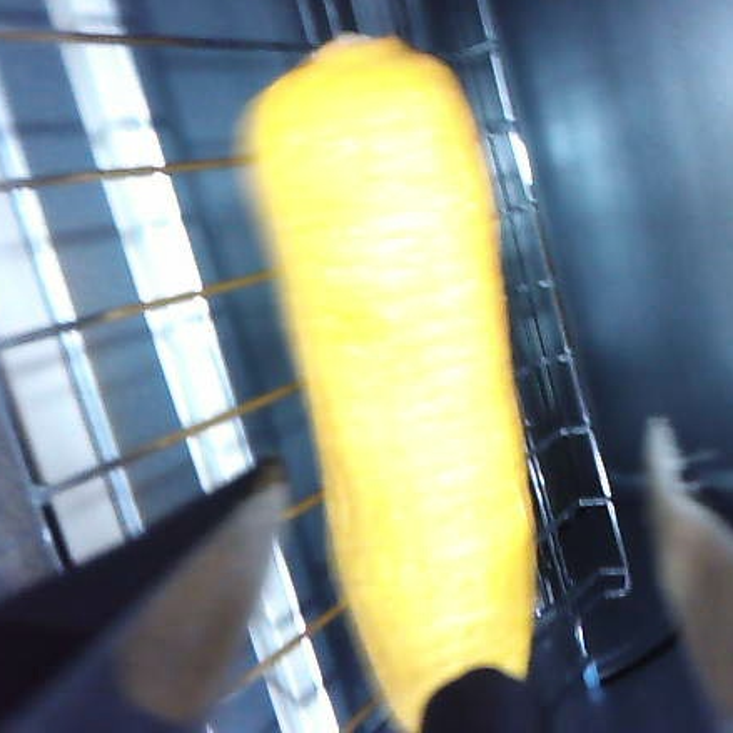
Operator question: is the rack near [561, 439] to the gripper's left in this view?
no
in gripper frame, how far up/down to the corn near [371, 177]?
You'd move 5.1cm up.
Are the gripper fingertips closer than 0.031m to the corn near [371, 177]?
no
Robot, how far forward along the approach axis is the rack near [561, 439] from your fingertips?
About 14.2cm, forward only.
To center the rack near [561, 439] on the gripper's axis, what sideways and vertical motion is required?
It's 3.5cm right and 7.4cm down.
